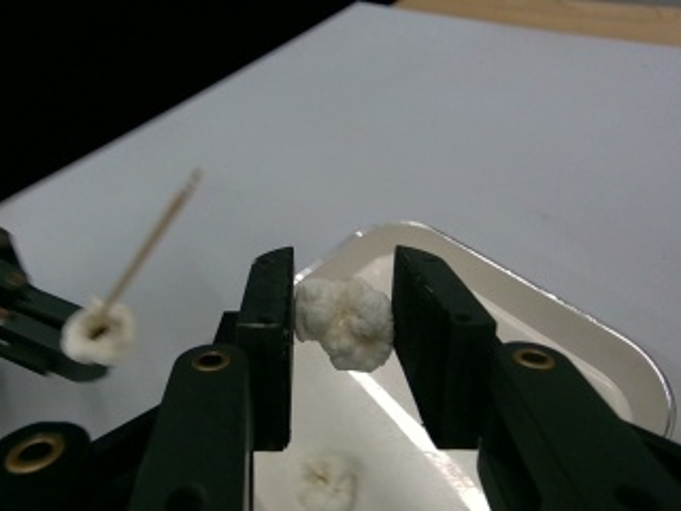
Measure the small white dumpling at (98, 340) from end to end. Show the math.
Actual size ≈ 2.0 cm
Edge pixels: (96, 362), (102, 302)
Size in the image = √((102 − 96)² + (362 − 302)²) = 60 px
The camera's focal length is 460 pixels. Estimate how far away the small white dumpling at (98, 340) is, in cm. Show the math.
Distance from the camera = focal length × actual size / size in the image = 460 × 2.0 / 60 = 15.3 cm
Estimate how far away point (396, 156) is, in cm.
31.0
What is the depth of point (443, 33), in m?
0.419
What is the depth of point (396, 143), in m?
0.320
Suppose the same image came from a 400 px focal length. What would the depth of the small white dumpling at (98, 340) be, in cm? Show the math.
Distance from the camera = focal length × actual size / size in the image = 400 × 2.0 / 60 = 13.3 cm
